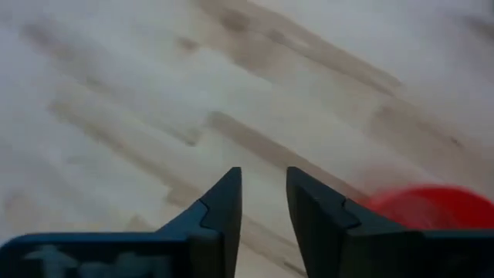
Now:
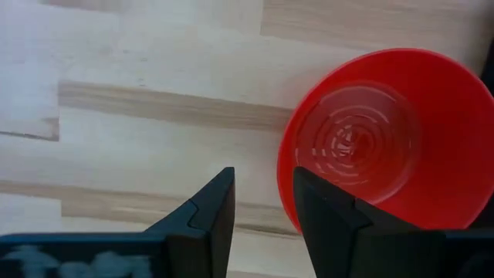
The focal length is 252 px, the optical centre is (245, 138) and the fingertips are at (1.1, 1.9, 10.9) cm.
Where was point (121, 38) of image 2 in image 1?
[267, 102]
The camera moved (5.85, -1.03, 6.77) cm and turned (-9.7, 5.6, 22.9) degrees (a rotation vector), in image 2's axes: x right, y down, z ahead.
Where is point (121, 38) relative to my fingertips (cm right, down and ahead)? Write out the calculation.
Same point in image 1: (267, 102)
Lens distortion: small
Corrected for the turn = (267, 102) rotated by (9.7, -5.6, -22.9) degrees = (218, 57)
Parallax in x = 218 - 121 = 97 px
Pixels from centre = 218 - 245 = -27 px
Depth = (focal length * move right - pixels from centre * move ahead) / parallax = (252 * 5.85 - (-27) * 6.77) / 97 = (1474.2 - (-182.79)) / 97 = 1656.99 / 97 = 17.1 cm
Right of the camera = (x - centre x) * depth / focal length = (121 - 245) * 17.1 / 252 = -8.4 cm
Down from the camera = (y - centre y) * depth / focal length = (38 - 138) * 17.1 / 252 = -6.8 cm
From the fingertips = (right, down, depth) - fingertips = (-8.4, -6.8, 17.1) - (1.1, 1.9, 10.9) = (-9.5, -8.7, 6.2) cm
Between the fingers? no
